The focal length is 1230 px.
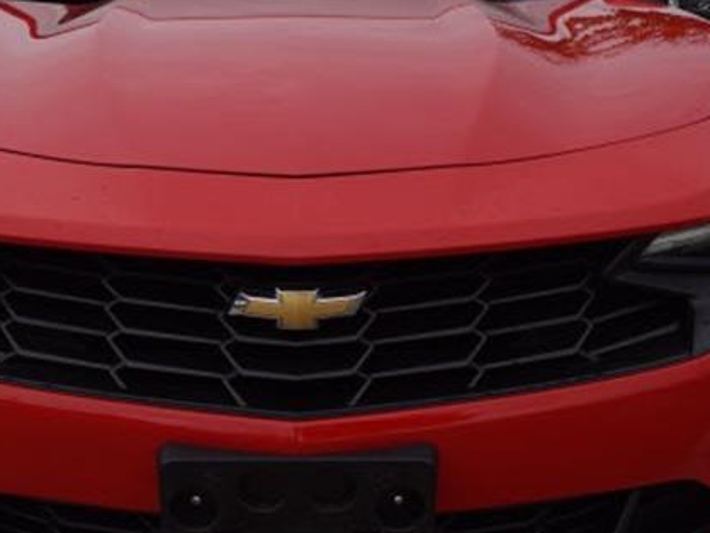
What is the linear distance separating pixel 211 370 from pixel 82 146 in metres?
0.36

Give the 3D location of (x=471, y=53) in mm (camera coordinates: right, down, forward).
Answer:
(185, -340, 1967)

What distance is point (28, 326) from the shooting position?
5.09 feet

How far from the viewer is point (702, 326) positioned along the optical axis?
1.61m

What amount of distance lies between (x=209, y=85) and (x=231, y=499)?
64 cm

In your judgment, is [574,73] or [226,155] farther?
[574,73]

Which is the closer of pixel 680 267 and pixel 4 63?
pixel 680 267

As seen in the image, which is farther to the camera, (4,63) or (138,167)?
(4,63)

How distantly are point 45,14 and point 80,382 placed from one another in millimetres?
1095

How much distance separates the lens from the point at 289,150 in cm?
161

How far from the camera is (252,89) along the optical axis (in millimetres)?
1784

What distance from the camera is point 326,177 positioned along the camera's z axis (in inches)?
61.6

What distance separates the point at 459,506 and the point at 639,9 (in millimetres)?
1342

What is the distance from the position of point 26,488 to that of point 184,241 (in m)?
0.38

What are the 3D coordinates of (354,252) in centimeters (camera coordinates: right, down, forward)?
(0, -2, 148)

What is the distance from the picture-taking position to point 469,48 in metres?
2.00

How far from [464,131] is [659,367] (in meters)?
0.40

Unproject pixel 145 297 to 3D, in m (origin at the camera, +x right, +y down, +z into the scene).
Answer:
(-0.26, 0.04, 1.54)

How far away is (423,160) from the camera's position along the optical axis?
5.27 feet

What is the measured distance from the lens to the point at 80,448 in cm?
149

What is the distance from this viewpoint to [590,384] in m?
1.55
